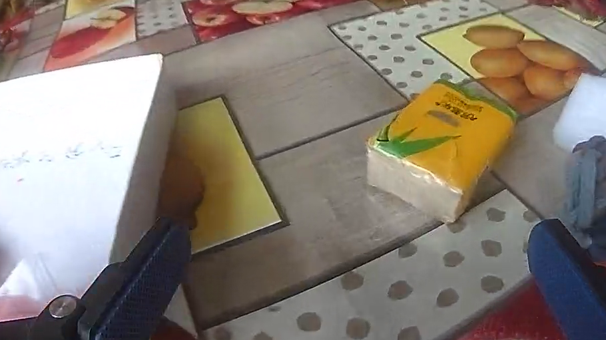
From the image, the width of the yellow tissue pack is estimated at 49 mm.
